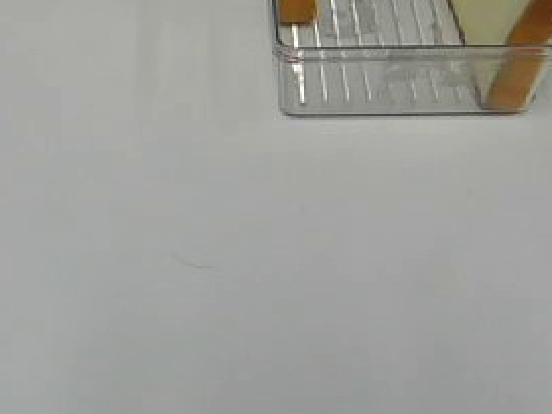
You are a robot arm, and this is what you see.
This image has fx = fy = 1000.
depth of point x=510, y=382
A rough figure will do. ~16 inches
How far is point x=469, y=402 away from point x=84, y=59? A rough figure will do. ~10 inches
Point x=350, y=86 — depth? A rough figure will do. ~19 inches
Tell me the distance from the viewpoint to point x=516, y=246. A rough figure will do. ~17 inches
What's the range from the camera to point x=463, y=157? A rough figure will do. ~19 inches
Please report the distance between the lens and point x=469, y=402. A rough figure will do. ~16 inches
